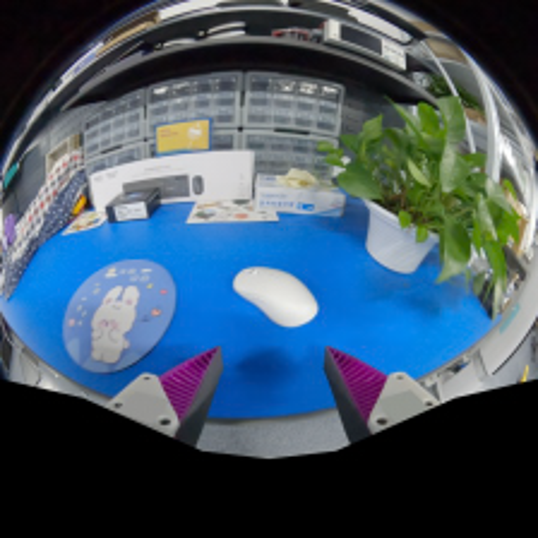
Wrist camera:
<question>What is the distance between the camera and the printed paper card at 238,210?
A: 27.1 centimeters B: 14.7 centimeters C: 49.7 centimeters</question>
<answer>C</answer>
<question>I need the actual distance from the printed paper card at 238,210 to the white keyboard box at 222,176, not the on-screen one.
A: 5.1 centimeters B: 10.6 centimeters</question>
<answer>B</answer>
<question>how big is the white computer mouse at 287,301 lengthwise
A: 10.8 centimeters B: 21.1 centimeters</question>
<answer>A</answer>
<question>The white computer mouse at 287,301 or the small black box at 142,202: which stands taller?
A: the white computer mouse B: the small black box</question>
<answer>B</answer>
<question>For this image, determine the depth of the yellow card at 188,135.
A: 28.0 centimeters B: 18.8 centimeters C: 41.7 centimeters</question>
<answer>C</answer>
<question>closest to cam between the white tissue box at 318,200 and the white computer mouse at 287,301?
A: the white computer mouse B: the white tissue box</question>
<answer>A</answer>
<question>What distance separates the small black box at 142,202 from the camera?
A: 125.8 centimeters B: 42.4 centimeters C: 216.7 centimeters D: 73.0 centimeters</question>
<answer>B</answer>
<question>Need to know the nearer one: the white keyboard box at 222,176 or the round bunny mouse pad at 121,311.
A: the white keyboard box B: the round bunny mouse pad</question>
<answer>B</answer>
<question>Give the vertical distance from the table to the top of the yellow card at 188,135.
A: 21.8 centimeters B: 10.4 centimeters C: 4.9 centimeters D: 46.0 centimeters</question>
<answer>A</answer>
